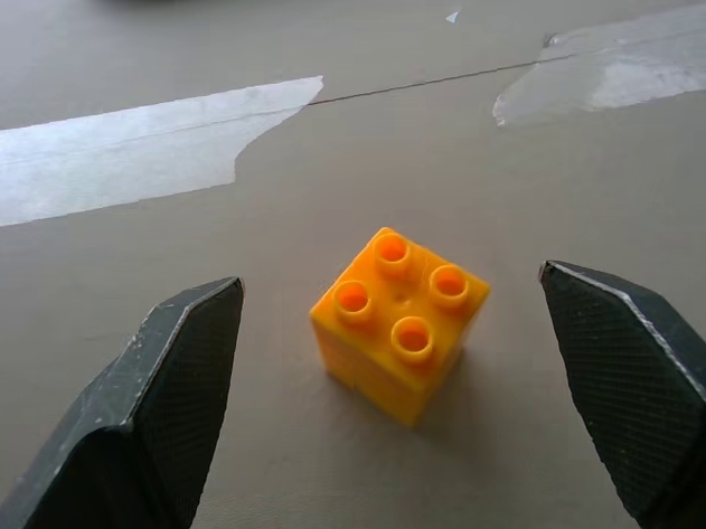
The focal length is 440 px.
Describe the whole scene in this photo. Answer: A yellow-orange toy building block with four round studs sits on a plain grey surface. Two dark gripper fingers with ridged inner faces reach in from the left and right. Pale strips of tape are stuck to the surface near the top, along a thin dark line.
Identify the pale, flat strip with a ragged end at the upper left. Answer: It looks like a strip of whitish tape stuck to the surface.
Checking: how far is the yellow brick @ <399, 322> from my camera right now (cm)? No need to be exact. Answer: 10 cm
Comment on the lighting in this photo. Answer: The lighting is soft and diffuse, with only a faint shadow on the surface.
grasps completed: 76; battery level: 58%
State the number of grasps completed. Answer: 76 grasps
Give me the depth of point <356, 315>. Report lengths in cm. No need to be exact. Answer: 10 cm
